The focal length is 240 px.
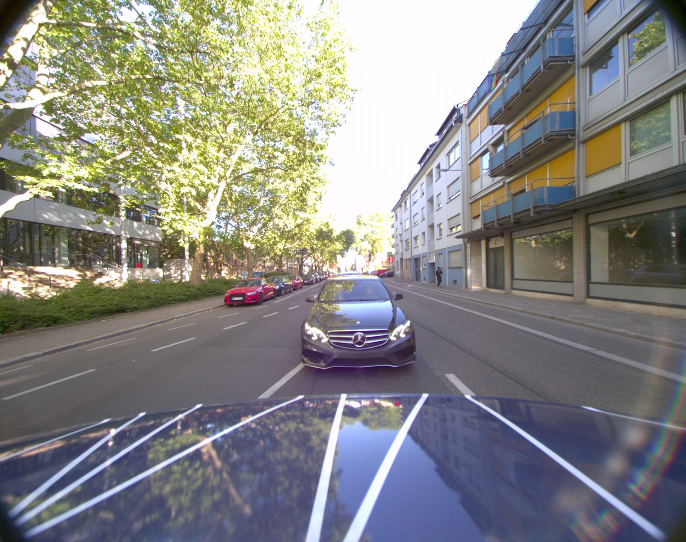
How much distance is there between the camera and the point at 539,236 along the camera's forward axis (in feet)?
35.9

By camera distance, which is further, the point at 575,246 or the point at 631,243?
the point at 631,243

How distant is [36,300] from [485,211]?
21.1 m

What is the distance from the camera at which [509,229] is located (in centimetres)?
1287

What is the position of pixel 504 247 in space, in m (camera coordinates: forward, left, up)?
(13.54, -8.98, 1.46)

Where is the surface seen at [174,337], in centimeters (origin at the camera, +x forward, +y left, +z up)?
(697, 491, -184)

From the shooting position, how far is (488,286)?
591 inches

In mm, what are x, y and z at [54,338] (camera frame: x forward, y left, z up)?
(6739, 8113, -1814)

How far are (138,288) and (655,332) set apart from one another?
1863cm

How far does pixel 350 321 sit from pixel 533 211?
9535 mm

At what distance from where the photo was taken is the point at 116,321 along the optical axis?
8870 mm

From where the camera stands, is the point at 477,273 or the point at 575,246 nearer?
the point at 575,246

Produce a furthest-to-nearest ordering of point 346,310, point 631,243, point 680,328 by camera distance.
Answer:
point 631,243
point 680,328
point 346,310

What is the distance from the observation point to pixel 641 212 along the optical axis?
715cm

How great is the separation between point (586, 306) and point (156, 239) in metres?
35.5

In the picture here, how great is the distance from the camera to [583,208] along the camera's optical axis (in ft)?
27.5

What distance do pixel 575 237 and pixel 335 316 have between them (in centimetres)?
1039

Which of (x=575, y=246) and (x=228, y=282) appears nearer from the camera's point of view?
(x=575, y=246)

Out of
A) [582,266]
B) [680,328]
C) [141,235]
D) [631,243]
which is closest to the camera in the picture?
[680,328]

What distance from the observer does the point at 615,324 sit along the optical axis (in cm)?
654

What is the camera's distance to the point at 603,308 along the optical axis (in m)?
8.28

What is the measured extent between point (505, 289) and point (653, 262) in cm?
753

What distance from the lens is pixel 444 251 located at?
21.6 m
